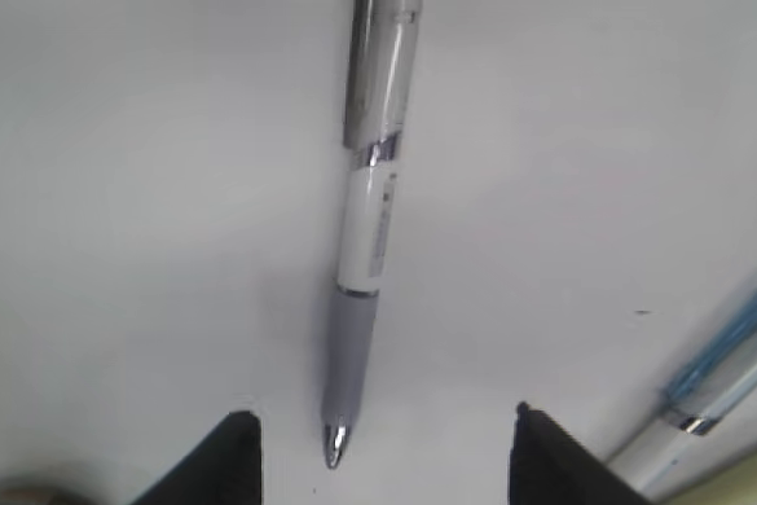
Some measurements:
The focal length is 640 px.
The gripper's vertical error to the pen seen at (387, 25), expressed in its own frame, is 0.077 metres up.
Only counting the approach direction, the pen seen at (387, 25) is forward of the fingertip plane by 0.059 metres.
